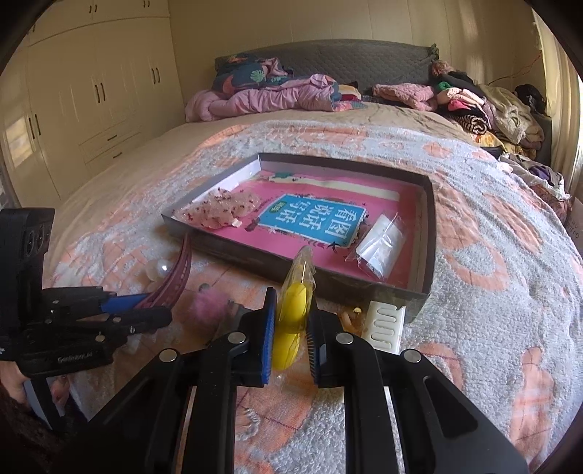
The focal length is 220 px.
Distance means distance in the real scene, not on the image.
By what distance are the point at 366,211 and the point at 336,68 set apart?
189.5cm

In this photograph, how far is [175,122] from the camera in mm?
2318

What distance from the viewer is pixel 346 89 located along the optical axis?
1440mm

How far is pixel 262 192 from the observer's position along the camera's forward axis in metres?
0.340

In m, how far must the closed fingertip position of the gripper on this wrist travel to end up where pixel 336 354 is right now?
0.062

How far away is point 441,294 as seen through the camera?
0.163 m

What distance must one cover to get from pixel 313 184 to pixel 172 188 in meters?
0.287

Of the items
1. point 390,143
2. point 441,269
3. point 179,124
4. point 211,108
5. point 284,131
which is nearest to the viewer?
point 441,269

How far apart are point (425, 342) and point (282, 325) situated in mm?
121

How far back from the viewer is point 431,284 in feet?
0.435

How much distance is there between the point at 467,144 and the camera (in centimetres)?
53.4

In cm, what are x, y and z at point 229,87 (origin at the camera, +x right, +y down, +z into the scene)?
(-40.0, -100.3, 119.2)

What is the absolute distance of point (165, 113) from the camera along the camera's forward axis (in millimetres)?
2118

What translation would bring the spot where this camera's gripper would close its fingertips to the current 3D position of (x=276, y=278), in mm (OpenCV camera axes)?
(-13, -2, 67)

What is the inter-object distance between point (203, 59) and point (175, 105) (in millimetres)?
703

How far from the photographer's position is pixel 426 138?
1.808 feet

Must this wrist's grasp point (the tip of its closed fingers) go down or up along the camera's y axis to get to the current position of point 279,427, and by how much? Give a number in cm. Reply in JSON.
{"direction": "down", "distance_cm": 8.7}

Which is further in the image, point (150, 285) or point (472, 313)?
point (150, 285)

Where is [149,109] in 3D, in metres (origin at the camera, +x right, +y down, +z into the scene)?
(-1.611, -1.489, 1.881)

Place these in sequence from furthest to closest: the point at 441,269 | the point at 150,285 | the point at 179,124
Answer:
the point at 179,124
the point at 150,285
the point at 441,269

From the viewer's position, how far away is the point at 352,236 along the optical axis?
0.781ft

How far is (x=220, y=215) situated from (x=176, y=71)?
3.087 metres

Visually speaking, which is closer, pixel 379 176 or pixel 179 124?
pixel 379 176

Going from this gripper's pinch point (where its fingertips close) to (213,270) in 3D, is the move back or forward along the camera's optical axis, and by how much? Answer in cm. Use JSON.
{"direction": "forward", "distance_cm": 9.0}

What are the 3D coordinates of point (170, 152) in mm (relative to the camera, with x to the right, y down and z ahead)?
(-454, -329, 722)

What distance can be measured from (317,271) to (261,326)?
8.7 centimetres

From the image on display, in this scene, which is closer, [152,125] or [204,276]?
[204,276]
